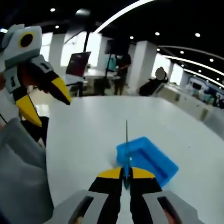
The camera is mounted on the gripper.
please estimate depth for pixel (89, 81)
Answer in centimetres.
290.0 cm.
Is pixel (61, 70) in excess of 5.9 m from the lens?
Nope.
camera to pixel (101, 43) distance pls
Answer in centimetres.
348.7 cm.
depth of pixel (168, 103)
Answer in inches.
38.3 in.
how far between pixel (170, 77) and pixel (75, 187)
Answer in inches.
233.5 in.
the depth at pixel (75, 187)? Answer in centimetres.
18.8 cm.
